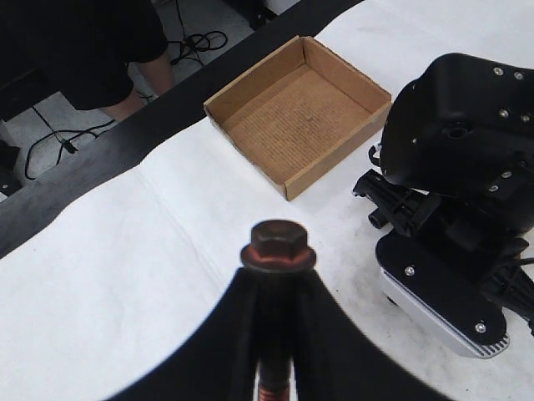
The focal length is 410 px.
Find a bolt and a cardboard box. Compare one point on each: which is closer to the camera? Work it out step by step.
Bolt: pixel (277, 251), depth ≈ 10.4 cm
Cardboard box: pixel (298, 109), depth ≈ 50.7 cm
Comparison: 10.4 < 50.7
Answer: bolt
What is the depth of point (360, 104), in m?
0.490
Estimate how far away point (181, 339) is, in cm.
39.3
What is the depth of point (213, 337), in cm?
7.9
